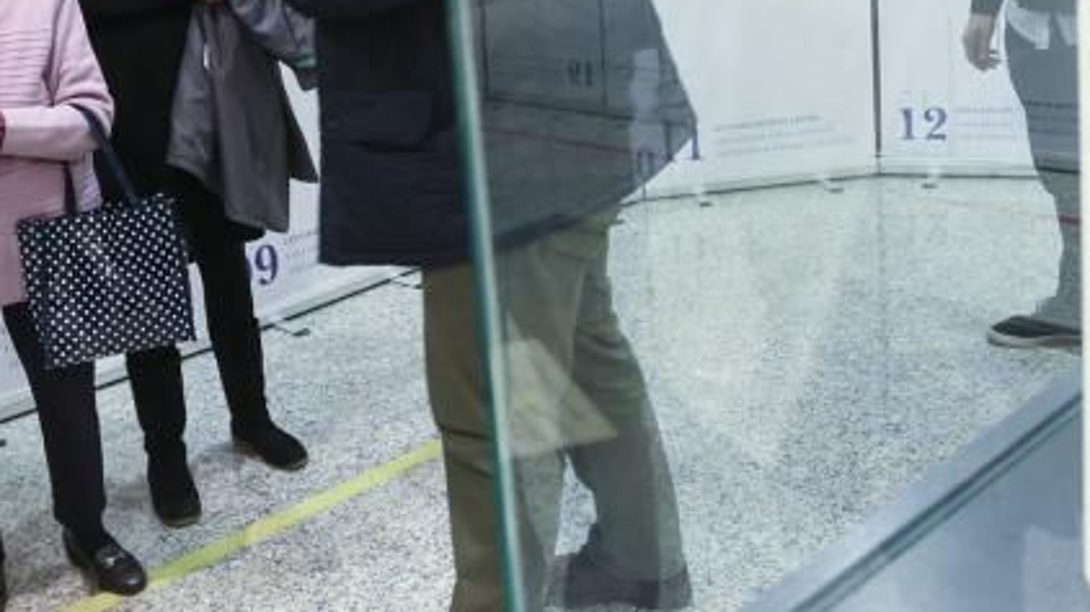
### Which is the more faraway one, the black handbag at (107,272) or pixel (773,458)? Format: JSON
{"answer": "black handbag at (107,272)"}

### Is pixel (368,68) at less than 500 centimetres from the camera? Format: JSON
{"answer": true}

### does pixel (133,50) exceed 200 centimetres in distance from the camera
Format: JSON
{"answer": true}

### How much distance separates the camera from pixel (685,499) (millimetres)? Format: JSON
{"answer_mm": 1709}

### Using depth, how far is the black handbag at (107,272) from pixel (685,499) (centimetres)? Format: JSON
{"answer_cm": 180.2}

